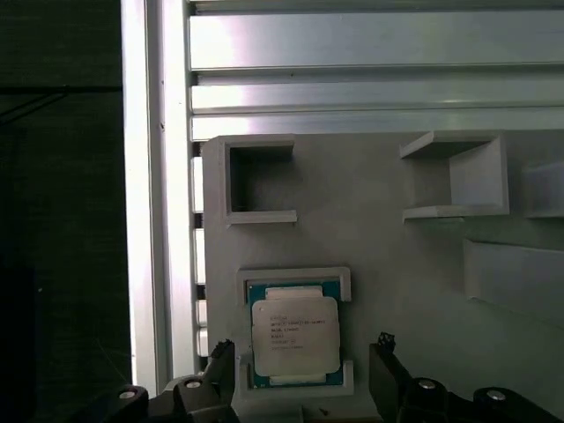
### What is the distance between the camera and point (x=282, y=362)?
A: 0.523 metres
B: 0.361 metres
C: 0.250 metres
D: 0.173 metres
D: 0.173 metres

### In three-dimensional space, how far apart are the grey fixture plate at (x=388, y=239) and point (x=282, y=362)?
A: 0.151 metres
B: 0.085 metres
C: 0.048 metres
B: 0.085 metres

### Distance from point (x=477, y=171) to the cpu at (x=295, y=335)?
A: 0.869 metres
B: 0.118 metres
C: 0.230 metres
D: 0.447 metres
B: 0.118 metres

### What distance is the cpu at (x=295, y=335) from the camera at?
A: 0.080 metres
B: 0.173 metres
B: 0.173 metres

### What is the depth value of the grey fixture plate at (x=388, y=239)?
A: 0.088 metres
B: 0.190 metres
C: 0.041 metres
B: 0.190 metres

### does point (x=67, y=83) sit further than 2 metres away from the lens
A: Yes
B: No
B: No

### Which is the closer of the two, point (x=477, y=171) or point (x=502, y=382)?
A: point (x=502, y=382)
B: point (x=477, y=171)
B: point (x=477, y=171)

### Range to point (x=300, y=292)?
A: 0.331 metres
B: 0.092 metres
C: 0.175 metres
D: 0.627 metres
C: 0.175 metres

